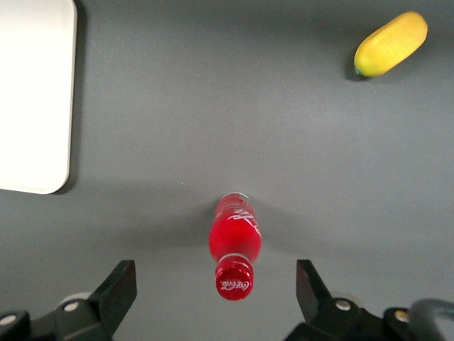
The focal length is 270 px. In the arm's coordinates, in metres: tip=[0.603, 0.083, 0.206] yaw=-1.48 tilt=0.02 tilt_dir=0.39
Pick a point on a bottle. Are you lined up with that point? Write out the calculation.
Bottle: pixel (235, 237)
Spot straight below the gripper: (220, 219)
Offset right in the image ≈ 0.013 m
Offset up in the image ≈ -0.008 m
Image right, in the arm's axes = (cos(yaw), sin(yaw)) = (cos(-1.48), sin(-1.48)) = (0.091, -0.996)
Image up, in the arm's axes = (-sin(yaw), cos(yaw)) = (0.996, 0.091)
Move = offset right · image right + offset up · image up = 0.013 · (0.091, -0.996) + (-0.008) · (0.996, 0.091) = (-0.007, -0.014) m
New position = tip + move = (0.603, 0.083) + (-0.007, -0.014) = (0.596, 0.069) m
Distance to move = √((-0.007)² + (-0.014)²) = 0.016 m
Lined up (within 0.02 m)? 0.016 < 0.02, so yes
